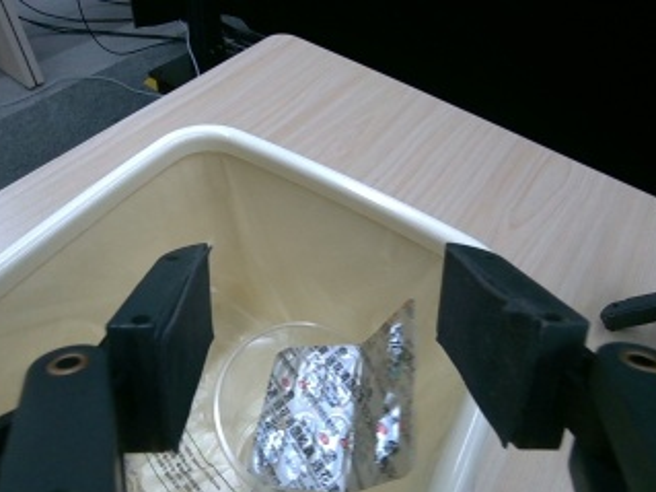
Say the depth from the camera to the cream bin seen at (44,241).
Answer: Approximately 14.9 cm.
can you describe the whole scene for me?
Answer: a cream plastic bin sits on a light wood-look table, with two black gripper fingers reaching over it. inside are a silver foil packet with printing on it, a clear round item and some clear printed plastic. in the background there's a dark area, some grey carpet and a few cables on the floor.
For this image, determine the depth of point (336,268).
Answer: Approximately 21.3 cm.
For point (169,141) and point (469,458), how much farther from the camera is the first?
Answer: Approximately 6.3 cm.
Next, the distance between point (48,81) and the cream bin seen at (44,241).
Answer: Approximately 164.0 cm.
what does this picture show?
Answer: it shows an open black gripper above a cream bin with a silver blister-style packet and some clear plastic items inside.
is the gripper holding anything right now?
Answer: no, its fingers are open with nothing between them.
